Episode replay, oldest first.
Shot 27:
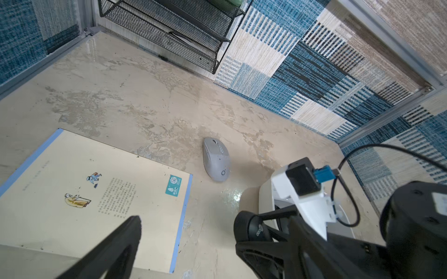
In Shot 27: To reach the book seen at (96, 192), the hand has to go left.
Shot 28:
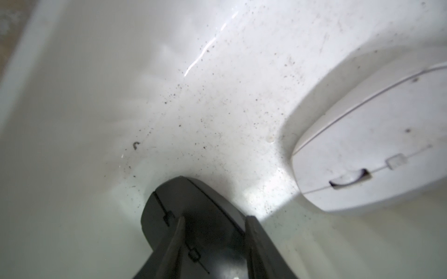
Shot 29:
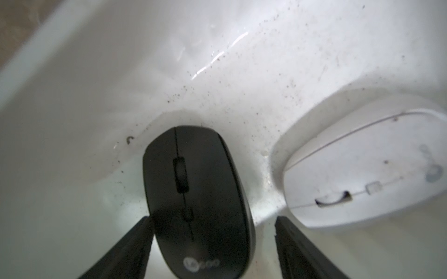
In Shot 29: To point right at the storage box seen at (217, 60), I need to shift 0.1 cm to the right and 8.3 cm up.
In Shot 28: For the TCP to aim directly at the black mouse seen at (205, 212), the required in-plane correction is 0.7 cm to the left and 0.7 cm up.
